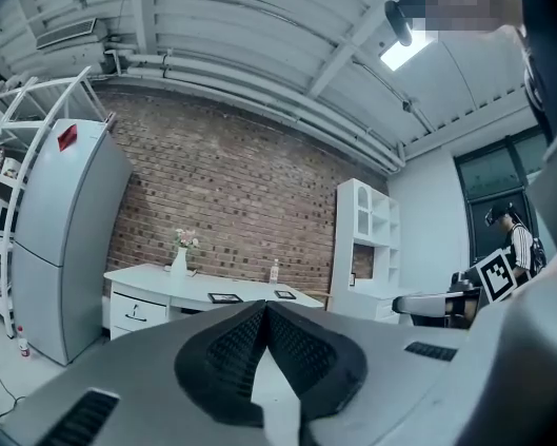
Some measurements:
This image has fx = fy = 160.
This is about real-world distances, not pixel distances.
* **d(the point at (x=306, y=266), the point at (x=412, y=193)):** 2.05 m
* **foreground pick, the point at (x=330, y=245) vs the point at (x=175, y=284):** the point at (x=175, y=284)
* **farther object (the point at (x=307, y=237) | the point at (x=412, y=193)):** the point at (x=412, y=193)
